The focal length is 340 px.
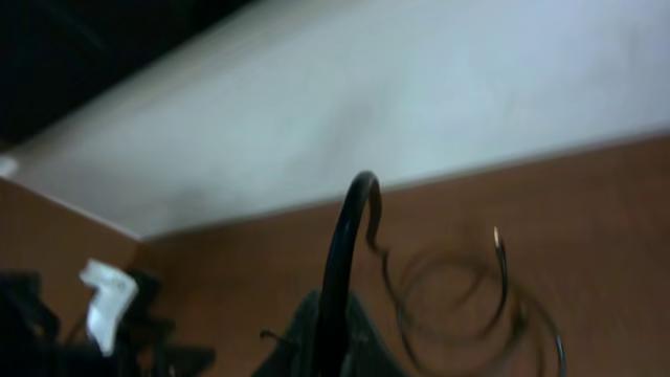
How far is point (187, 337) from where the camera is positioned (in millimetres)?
736

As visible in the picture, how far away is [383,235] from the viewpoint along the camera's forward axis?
0.628 meters

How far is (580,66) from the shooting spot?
0.412 meters

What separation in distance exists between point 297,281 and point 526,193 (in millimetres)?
435

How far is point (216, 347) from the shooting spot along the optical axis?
2.242ft

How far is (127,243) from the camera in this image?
102.6 centimetres

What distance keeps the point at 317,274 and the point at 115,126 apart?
46.4 cm

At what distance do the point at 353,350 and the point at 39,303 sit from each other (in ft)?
1.128

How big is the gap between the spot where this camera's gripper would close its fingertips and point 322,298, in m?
0.013

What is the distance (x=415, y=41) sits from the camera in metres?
0.411

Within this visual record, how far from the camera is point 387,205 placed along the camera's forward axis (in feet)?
2.163

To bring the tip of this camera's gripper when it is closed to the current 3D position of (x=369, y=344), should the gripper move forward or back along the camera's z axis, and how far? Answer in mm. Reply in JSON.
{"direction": "back", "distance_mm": 32}

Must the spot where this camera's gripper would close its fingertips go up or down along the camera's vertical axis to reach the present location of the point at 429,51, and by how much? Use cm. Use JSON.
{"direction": "up", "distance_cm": 20.3}

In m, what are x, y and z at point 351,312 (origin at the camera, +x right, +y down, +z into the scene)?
(0.004, 0.028, 0.076)

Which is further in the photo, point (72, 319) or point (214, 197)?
point (72, 319)

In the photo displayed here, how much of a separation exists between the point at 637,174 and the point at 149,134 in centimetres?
78.6

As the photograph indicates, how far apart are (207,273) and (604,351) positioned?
0.749m

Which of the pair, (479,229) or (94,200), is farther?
(94,200)

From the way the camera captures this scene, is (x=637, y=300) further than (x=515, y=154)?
No

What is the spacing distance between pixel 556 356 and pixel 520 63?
1.190ft

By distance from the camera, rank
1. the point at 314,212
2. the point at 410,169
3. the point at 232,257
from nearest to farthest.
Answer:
the point at 410,169, the point at 314,212, the point at 232,257

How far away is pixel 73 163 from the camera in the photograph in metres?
0.741

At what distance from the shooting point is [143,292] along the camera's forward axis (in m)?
0.343

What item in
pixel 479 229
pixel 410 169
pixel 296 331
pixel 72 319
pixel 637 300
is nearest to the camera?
pixel 296 331

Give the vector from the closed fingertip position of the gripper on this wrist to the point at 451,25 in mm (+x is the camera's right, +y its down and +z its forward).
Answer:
(138, -221, 295)

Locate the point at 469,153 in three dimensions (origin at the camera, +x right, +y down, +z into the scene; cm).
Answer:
(22.9, -5.6, 56.7)

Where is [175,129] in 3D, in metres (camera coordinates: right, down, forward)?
(-0.280, -0.103, 0.605)
